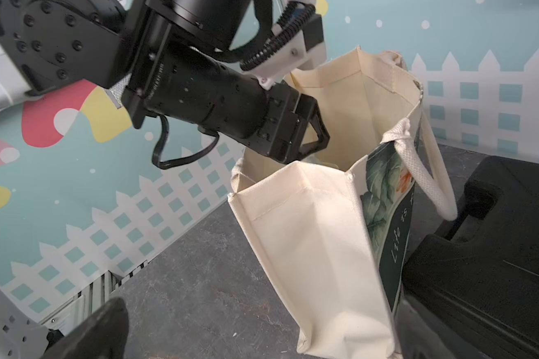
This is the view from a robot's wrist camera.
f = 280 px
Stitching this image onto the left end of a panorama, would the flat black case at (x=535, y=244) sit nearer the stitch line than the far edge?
yes

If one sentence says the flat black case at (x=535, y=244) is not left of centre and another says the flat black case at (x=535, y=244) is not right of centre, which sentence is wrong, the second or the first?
the second

